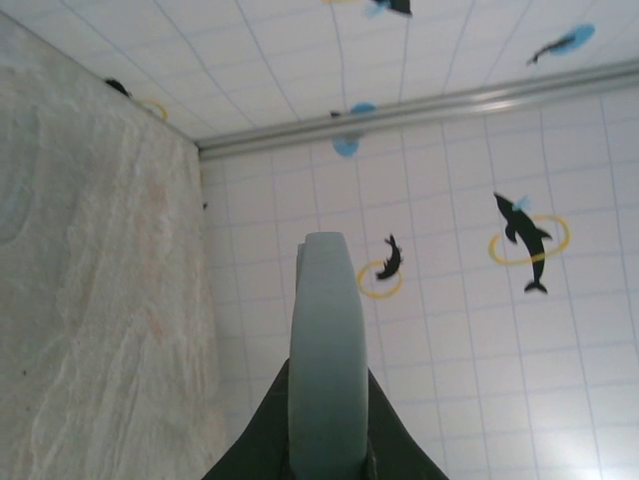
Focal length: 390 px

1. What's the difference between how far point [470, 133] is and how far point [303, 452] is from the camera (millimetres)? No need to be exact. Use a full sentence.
The distance from the camera to point [470, 133] exceeds that to point [303, 452] by 637 mm.
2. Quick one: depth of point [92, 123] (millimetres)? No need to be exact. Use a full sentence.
The distance between the lens and point [92, 123] is 436 mm.
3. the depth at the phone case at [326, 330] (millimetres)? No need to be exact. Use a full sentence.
Looking through the camera, the phone case at [326, 330] is about 71 mm away.
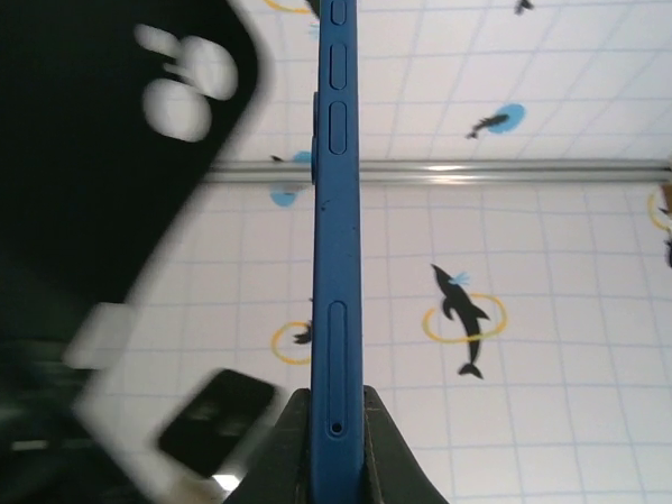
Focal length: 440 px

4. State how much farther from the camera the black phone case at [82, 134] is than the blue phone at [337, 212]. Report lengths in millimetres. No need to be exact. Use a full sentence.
Relative to the blue phone at [337, 212], the black phone case at [82, 134] is further back by 25 mm.
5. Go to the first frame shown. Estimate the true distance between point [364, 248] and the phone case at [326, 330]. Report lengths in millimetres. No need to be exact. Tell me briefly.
Straight-line distance, point [364, 248] to the phone case at [326, 330]: 655 mm.
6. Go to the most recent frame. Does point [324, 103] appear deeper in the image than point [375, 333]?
no
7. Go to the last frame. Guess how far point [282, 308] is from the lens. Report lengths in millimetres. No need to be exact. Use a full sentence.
The camera is separated from point [282, 308] by 700 mm.
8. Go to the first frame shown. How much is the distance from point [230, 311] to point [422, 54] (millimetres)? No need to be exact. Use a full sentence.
The distance of point [230, 311] from point [422, 54] is about 546 mm.
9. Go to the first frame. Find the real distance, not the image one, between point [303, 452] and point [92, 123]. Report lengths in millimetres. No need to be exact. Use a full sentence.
Measured point to point, point [303, 452] and point [92, 123] are 480 mm apart.
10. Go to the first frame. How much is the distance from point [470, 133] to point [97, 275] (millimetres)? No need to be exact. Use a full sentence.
The distance separating point [470, 133] and point [97, 275] is roughly 628 mm.
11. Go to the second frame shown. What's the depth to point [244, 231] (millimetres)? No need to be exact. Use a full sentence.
The estimated depth of point [244, 231] from the camera is 742 mm.
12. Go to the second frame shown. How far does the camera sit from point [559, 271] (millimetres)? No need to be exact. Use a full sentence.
The range from the camera to point [559, 271] is 734 mm.
